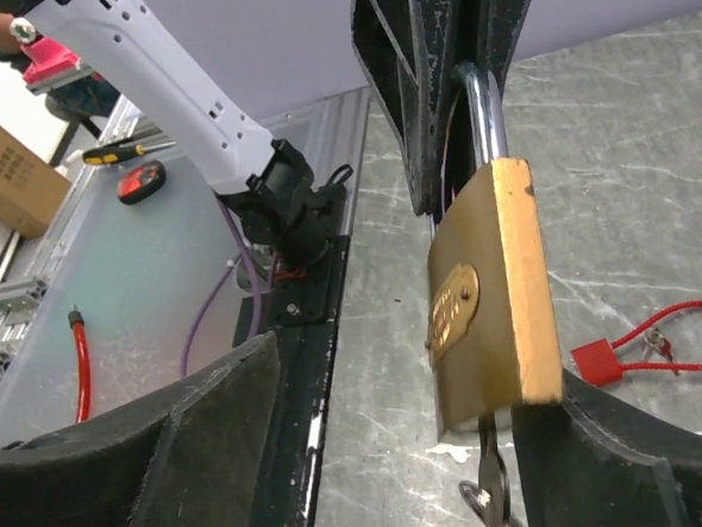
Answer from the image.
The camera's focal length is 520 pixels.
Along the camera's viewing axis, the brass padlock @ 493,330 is 10.2 cm out.
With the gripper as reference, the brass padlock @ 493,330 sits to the right.
